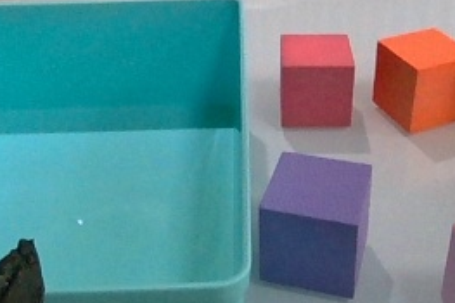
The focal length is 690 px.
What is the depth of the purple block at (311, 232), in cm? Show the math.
Actual size ≈ 8.0 cm
Edge pixels: (303, 289), (322, 159)
Size in the image = sqrt((322 - 303)^2 + (289 - 159)^2) = 131 px
Depth = focal length * actual size / size in the image = 690 * 8.0 / 131 = 42.1 cm
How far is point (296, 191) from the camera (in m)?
0.410
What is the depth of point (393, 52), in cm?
56.4
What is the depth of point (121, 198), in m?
0.507
